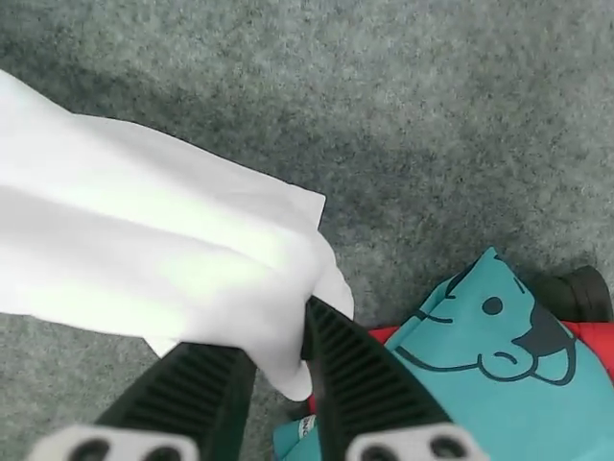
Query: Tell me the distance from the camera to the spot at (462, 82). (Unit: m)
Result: Around 0.240 m
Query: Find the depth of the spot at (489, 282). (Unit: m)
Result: Around 0.221 m
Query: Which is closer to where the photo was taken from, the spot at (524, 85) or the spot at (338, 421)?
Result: The spot at (338, 421)
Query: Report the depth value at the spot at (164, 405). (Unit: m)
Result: Around 0.083 m
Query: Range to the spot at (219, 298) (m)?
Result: Around 0.112 m
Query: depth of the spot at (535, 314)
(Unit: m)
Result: Around 0.220 m
